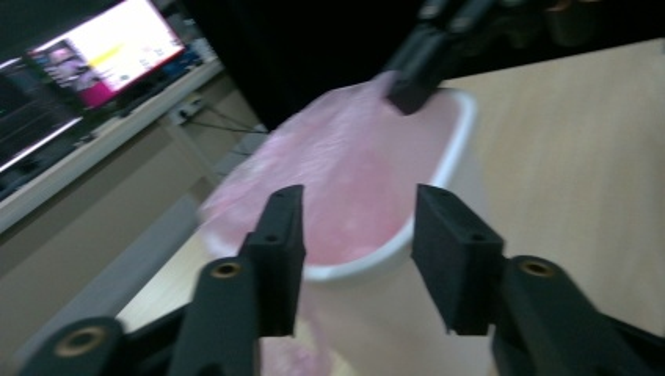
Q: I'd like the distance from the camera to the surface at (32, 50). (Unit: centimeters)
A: 149.5 centimeters.
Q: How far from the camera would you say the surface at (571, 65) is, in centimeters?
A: 42.1 centimeters.
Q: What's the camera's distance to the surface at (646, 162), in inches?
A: 10.8 inches.
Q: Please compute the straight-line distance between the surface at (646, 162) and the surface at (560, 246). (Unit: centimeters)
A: 10.7 centimeters.
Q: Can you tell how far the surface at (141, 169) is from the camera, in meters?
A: 1.525 meters.
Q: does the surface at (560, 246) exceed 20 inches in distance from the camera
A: No.
